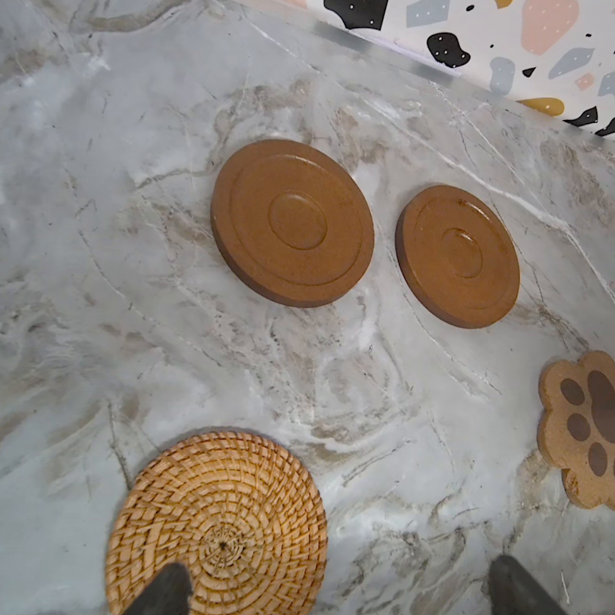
**Tell me how to nudge the arm so it's aiming right at the wooden disc at x=291, y=222.**
Left 1.2 inches, up 1.0 inches.

**What distance along the pointing axis separates the jaws from the wooden disc at x=291, y=222?**
8.5 inches.

**which way to nudge the arm for the rattan coaster at x=224, y=507, left or right**
Left.

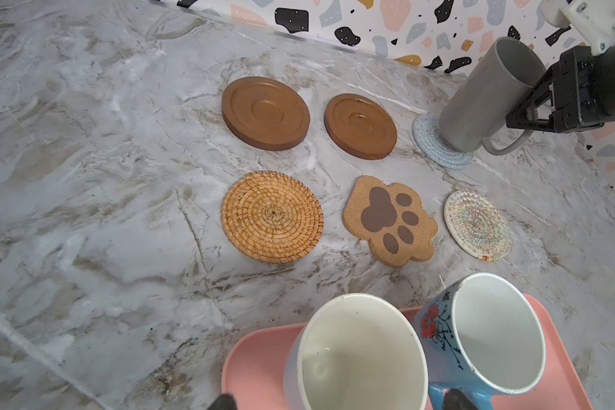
**What distance along the pointing axis separates the jaws from the flowered light blue mug at x=479, y=328?**
5.4 inches.

**which way to nudge the arm for the rattan coaster at x=272, y=215, left or right**
Left.

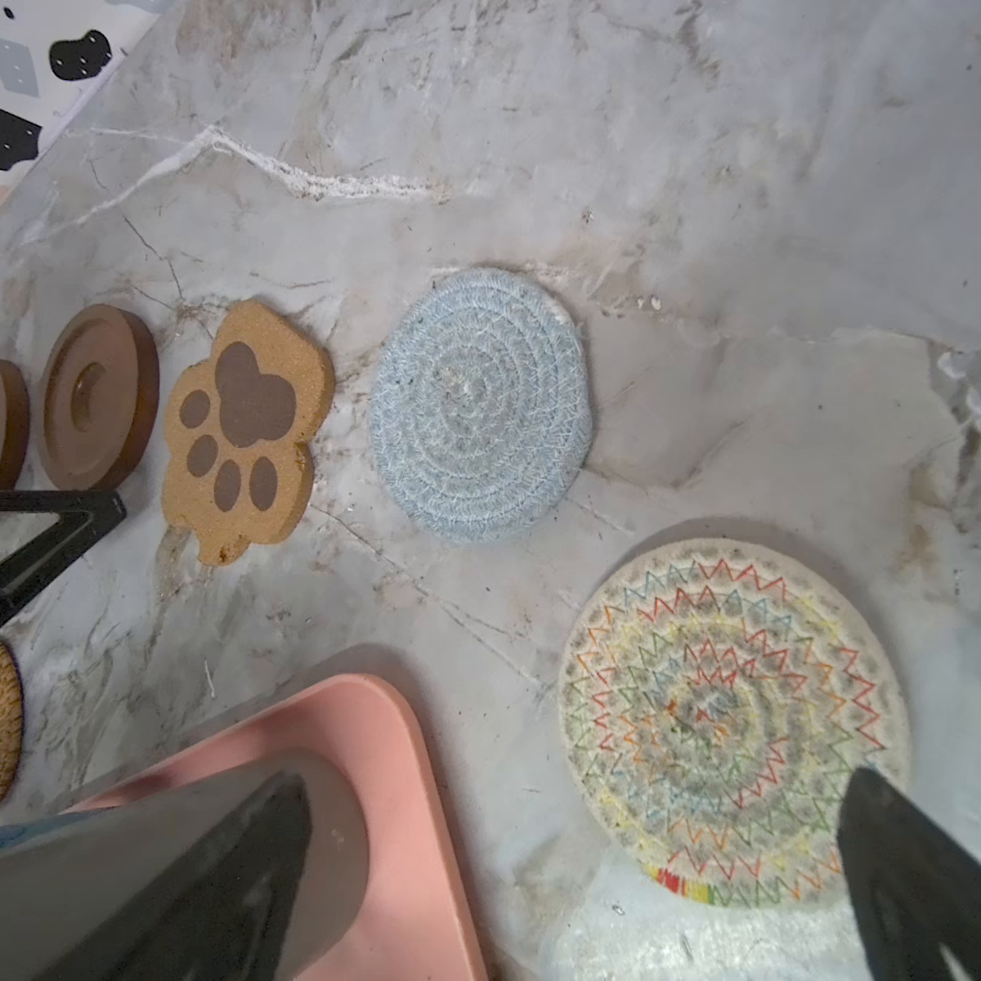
**What distance along the pointing axis separates the jaws from the paw-shaped coaster at x=251, y=400?**
7.9 inches.

**which way to nudge the arm for the paw-shaped coaster at x=251, y=400, left or right**
Left.

